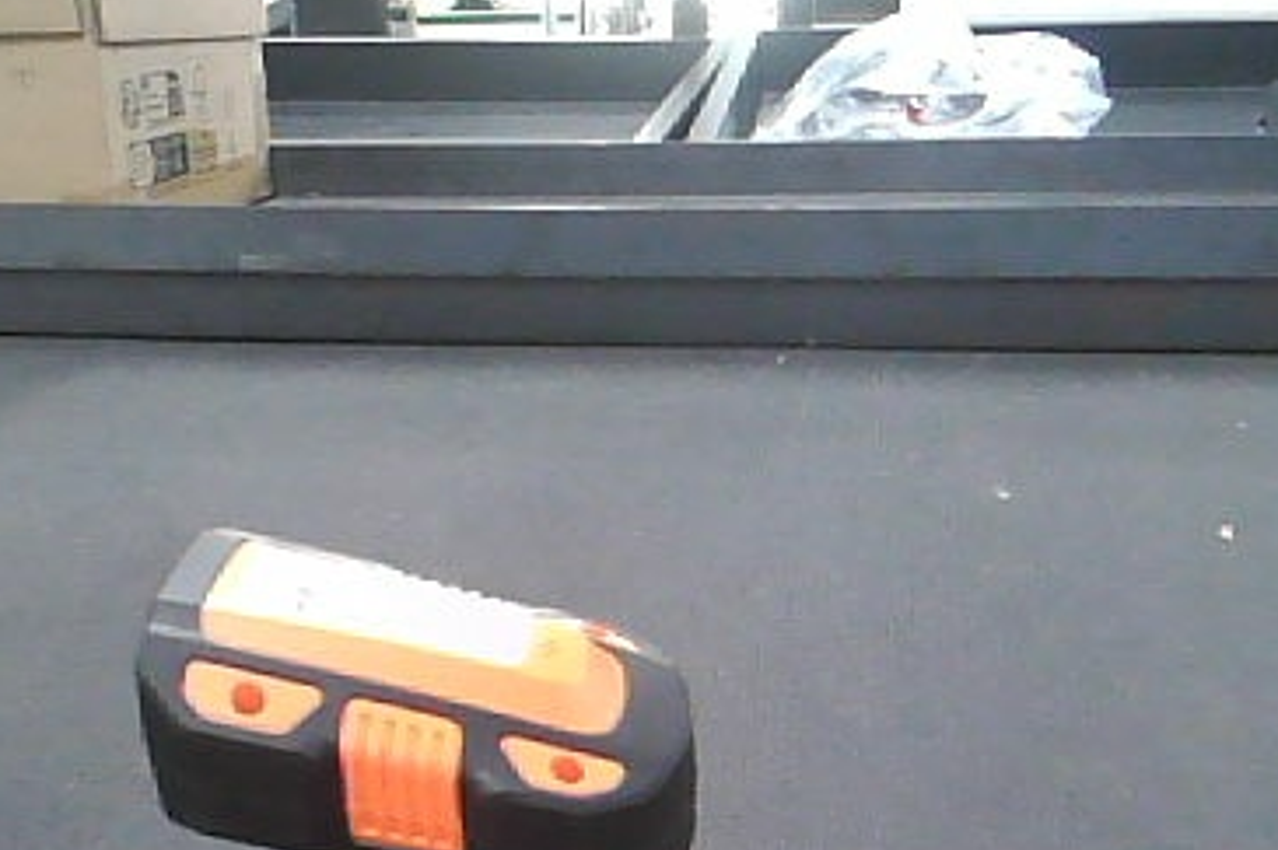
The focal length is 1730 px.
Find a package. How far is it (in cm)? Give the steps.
Position in the image: (912, 75)
Endpoints: (800, 76), (1101, 76)
Apparent span = 1101 − 800 = 301 px
Actual span ≈ 27.1 cm
Depth = focal length × actual span ÷ apparent span = 1730 × 27.1 ÷ 301 = 155.8 cm
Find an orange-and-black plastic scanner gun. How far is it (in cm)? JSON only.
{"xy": [470, 746], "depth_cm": 30.1}
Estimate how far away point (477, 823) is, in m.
0.30
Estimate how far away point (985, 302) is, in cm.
90.3
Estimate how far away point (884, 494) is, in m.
0.77
